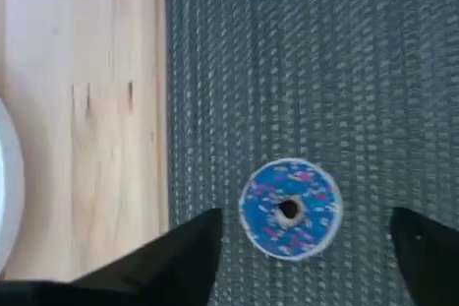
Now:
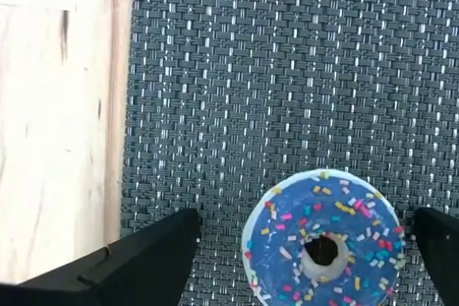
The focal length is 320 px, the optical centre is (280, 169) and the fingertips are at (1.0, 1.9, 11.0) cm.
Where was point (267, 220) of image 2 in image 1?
[250, 189]
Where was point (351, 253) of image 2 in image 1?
[304, 206]
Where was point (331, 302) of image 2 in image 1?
[294, 236]
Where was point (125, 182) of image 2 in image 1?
[169, 181]
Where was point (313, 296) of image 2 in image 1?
[283, 234]
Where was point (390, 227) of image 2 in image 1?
[325, 186]
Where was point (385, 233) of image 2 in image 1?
[322, 190]
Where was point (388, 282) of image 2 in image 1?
[328, 221]
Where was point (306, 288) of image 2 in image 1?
[278, 230]
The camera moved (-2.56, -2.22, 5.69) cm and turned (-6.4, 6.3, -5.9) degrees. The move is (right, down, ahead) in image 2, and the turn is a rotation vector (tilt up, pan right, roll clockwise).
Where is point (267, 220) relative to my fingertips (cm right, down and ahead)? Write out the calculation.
Match in image 1: (250, 189)
Lens distortion: small
Without the rotation = (250, 189) rotated by (6.4, -6.3, 5.9) degrees = (214, 148)
Disparity in y = 148 - 220 = -72 px
Pixels from centre = 148 - 169 = -21 px
Depth = (focal length × move down - pixels from centre × move ahead) / disparity = (320 × (-2.22) - (-21) × 5.69) / (-72) = (-710.4 - (-119.49)) / (-72) = -590.91 / (-72) = 8.2 cm
Right of the camera = (x - centre x) × depth / focal length = (267 - 280) × 8.2 / 320 = -0.3 cm
Down from the camera = (y - centre y) × depth / focal length = (220 - 169) × 8.2 / 320 = 1.3 cm
Offset = (right, down, depth) - fingertips = (-0.3, 1.3, 8.2) - (1.0, 1.9, 11.0) = (-1.3, -0.6, -2.8) cm
Between the fingers? maybe
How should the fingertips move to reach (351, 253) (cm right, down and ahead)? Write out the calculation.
Match in image 1: (304, 206)
Lens distortion: small
Without the rotation = (304, 206) rotated by (6.4, -6.3, 5.9) degrees = (267, 171)
Disparity in x = 267 - 351 = -84 px
Pixels from centre = 267 - 280 = -13 px
Depth = (focal length × move right - pixels from centre × move ahead) / disparity = (320 × (-2.56) - (-13) × 5.69) / (-84) = (-819.2 - (-73.97)) / (-84) = -745.23 / (-84) = 8.9 cm
Right of the camera = (x - centre x) × depth / focal length = (351 - 280) × 8.9 / 320 = 2.0 cm
Down from the camera = (y - centre y) × depth / focal length = (253 - 169) × 8.9 / 320 = 2.3 cm
Offset = (right, down, depth) - fingertips = (2.0, 2.3, 8.9) - (1.0, 1.9, 11.0) = (1.0, 0.4, -2.1) cm
Between the fingers? yes
